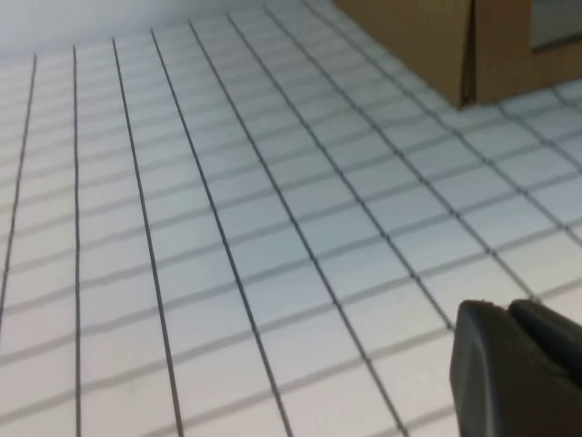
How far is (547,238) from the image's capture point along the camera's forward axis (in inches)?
12.99

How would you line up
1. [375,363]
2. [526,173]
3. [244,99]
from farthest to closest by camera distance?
[244,99], [526,173], [375,363]

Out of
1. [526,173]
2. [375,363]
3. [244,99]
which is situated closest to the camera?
[375,363]

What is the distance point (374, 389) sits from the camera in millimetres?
270

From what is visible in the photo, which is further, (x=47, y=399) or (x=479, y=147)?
(x=479, y=147)

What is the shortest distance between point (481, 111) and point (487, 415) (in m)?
0.409

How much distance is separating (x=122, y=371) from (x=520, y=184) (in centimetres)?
27.5

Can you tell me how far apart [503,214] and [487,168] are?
50mm

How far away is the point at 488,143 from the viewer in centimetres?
41.3

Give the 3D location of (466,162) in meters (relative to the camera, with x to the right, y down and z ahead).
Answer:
(0.125, -0.044, 0.398)

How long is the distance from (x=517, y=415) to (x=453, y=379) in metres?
0.045

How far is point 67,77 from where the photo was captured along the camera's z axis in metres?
0.644

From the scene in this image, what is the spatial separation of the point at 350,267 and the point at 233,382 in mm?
100

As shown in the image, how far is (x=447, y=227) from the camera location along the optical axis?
13.77 inches

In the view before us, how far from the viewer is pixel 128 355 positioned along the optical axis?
310 mm

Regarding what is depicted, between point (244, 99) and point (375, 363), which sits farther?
point (244, 99)

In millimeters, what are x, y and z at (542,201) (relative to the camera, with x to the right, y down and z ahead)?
(159, -14, 355)

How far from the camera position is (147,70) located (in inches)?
24.64

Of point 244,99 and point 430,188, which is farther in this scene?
point 244,99

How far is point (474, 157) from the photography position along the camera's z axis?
402 mm

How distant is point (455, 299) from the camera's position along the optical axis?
1.001 feet

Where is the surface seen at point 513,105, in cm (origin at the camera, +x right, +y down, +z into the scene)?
(17.6, -9.5, 44.7)

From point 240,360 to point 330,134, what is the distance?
0.745 feet
